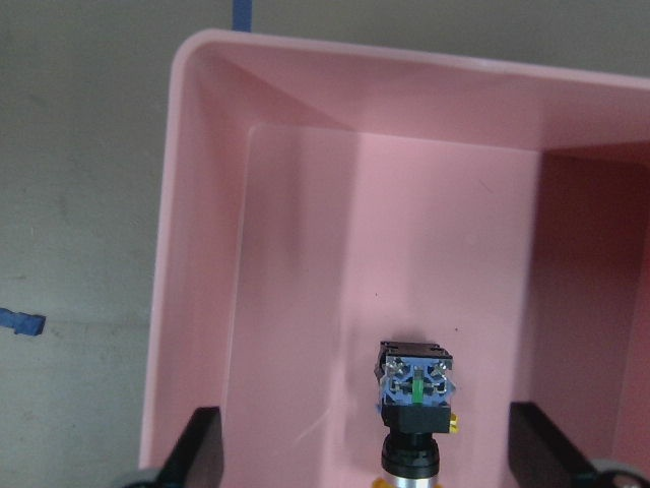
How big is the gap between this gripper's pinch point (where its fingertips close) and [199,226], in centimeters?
9.2

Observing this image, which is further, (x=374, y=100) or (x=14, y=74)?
(x=14, y=74)

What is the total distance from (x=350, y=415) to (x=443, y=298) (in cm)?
8.1

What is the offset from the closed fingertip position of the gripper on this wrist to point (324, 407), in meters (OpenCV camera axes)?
(-0.013, 0.030, 0.096)

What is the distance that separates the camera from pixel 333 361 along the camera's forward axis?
10.03 inches

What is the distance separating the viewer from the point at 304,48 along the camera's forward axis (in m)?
0.150

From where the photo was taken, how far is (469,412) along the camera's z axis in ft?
0.844

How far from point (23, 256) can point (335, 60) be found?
0.663ft

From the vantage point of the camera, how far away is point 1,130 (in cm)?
24.8

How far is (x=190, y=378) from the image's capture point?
193mm

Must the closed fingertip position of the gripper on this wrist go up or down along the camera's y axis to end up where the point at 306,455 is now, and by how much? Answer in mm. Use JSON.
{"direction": "down", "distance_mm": 57}

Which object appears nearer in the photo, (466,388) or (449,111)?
(449,111)

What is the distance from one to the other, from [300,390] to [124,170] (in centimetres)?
15.1

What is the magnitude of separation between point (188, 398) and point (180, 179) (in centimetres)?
9.3

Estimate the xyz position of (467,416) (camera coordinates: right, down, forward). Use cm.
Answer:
(7.7, 9.3, 25.7)

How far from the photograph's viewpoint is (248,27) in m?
0.247

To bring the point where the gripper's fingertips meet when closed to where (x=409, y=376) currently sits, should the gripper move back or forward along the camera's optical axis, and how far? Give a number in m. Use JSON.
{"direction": "forward", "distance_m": 0.066}

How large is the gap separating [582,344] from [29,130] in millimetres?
318

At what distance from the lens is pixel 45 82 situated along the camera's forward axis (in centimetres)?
24.7

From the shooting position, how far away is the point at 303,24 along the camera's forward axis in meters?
0.248

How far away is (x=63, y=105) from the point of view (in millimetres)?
248

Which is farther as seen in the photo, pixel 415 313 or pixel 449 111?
pixel 415 313

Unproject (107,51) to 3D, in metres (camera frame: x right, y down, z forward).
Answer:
(-0.115, -0.102, 0.247)

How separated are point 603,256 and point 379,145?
135 mm

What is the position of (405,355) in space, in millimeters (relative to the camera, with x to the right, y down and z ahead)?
(38, 53, 228)
